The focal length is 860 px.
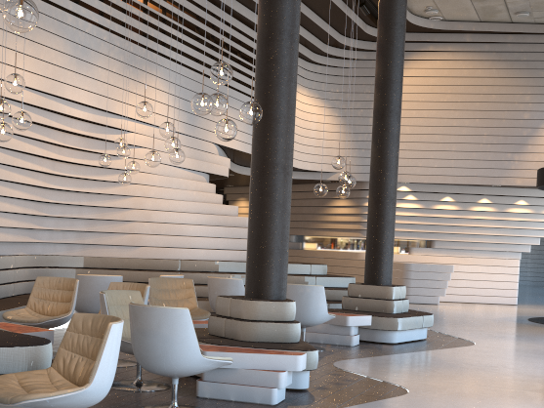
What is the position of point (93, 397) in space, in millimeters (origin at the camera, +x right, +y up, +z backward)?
(-928, -1006, -4360)

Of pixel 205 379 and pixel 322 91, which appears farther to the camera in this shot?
pixel 322 91

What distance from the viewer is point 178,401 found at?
628 cm

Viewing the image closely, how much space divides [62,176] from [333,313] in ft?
13.3

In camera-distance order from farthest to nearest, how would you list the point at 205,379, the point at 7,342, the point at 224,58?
the point at 224,58, the point at 205,379, the point at 7,342

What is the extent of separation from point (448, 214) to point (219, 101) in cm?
1469

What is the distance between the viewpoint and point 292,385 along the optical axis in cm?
702

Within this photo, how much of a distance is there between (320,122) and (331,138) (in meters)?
0.43

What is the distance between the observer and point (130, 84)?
477 inches

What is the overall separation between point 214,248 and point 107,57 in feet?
11.1

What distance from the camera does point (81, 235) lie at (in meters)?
12.1

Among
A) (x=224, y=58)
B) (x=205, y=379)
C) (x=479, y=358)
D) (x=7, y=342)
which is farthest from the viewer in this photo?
(x=224, y=58)

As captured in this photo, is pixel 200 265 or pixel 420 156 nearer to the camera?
pixel 200 265

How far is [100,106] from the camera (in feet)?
37.3

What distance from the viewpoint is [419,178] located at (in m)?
19.6

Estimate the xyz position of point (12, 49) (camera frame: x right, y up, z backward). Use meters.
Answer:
(-2.91, 1.73, -9.64)

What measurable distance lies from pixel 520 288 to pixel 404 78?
14.3 m

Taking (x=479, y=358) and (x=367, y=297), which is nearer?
(x=479, y=358)

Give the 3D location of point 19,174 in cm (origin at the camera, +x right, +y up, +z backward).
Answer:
(-304, 36, -1022)

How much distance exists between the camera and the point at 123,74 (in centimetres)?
1194

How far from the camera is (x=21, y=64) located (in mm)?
9778

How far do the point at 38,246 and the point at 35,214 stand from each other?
766mm

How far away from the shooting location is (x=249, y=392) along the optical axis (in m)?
6.39
